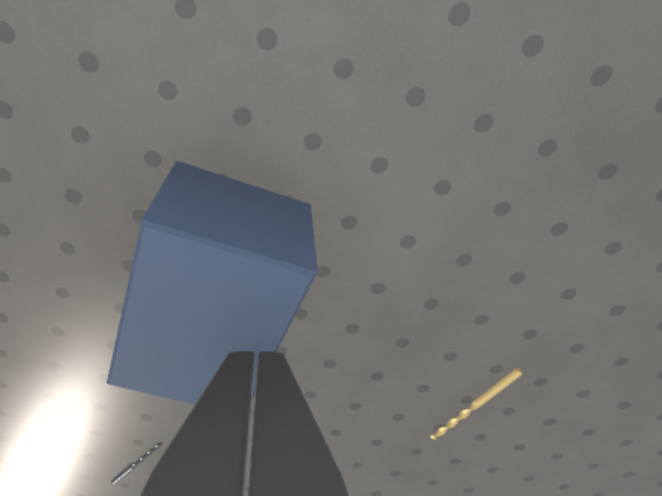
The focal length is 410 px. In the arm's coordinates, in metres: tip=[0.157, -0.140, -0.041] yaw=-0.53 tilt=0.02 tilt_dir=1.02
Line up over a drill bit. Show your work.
Drill bit: at (480, 400)
Where the gripper would land: (256, 354)
Error right in the picture ≈ 0.097 m
Error up in the picture ≈ -0.070 m
Picture right, in the arm's axes = (cos(yaw), sin(yaw)) = (cos(-0.53), sin(-0.53)) = (0.863, -0.506)
Picture up, in the arm's axes = (-sin(yaw), cos(yaw)) = (0.506, 0.863)
Move = error right × picture right + error up × picture up = 0.097 × (0.863, -0.506) + (-0.070) × (0.506, 0.863) = (0.048, -0.109) m
Goal = tip + move = (0.157, -0.140) + (0.048, -0.109) = (0.205, -0.249) m
Distance to move = √(0.048² + (-0.109)²) = 0.119 m
Lined up already (within 0.02 m)? 0.119 ≥ 0.02, so no
